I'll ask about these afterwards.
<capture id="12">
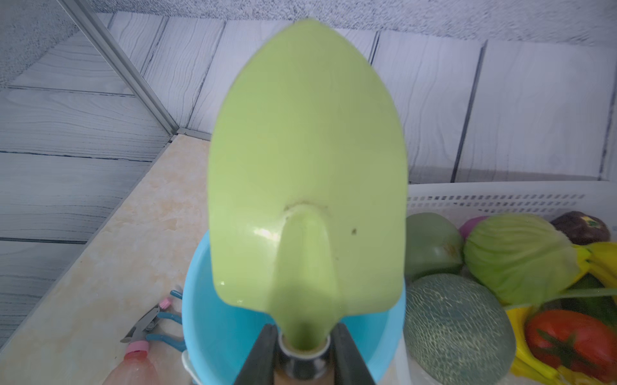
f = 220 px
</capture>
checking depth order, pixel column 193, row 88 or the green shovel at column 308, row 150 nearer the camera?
green shovel at column 308, row 150
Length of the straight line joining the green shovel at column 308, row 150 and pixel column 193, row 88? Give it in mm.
543
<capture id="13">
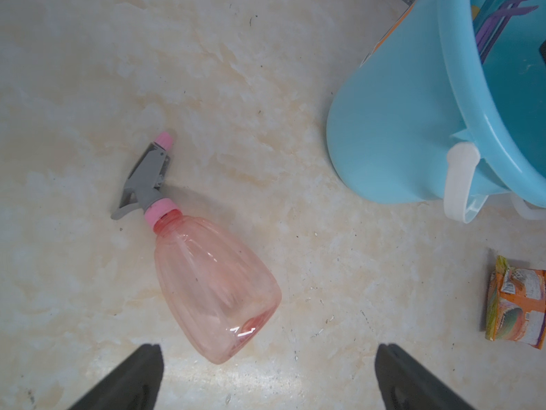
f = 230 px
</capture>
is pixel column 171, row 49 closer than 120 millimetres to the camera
nope
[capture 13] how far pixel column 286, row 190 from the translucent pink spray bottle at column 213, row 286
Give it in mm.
151
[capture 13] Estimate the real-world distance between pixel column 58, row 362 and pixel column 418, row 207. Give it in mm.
468
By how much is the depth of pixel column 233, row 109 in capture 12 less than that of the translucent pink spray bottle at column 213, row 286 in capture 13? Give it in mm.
105
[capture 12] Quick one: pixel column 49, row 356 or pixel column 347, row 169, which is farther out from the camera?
pixel column 49, row 356
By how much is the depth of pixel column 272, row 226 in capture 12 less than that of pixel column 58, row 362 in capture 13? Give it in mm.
114
